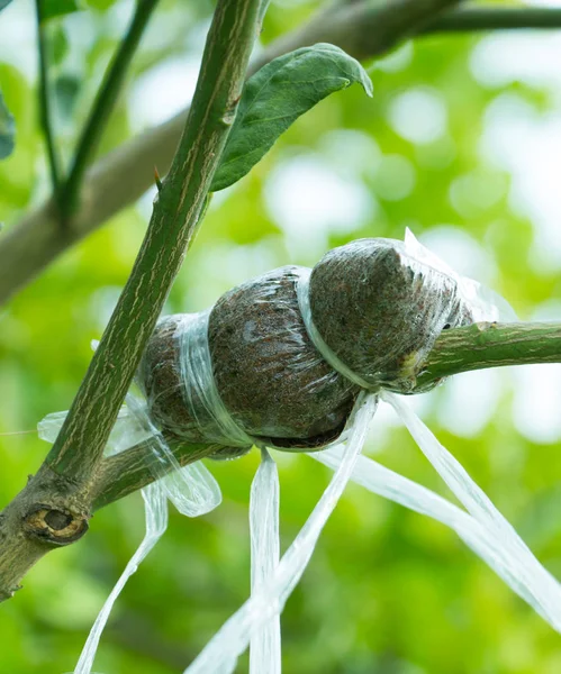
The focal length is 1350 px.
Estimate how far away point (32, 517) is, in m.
0.434
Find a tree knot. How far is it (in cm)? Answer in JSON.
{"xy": [54, 525], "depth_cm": 43.4}
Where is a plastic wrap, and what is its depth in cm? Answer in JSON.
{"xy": [306, 346], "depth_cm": 44.6}
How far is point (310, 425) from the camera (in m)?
0.449
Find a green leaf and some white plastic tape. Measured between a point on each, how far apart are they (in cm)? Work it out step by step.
Green leaf: at (283, 102), depth: about 42.5 cm
White plastic tape: at (288, 564), depth: about 41.5 cm
Difference across the image: about 14.4 cm
Depth difference = 42.5 - 41.5 = 1.0 cm
Distance = sqrt(difference across the image^2 + depth difference^2) = sqrt(14.4^2 + 1.0^2) = 14.4 cm
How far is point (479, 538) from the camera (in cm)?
46.2
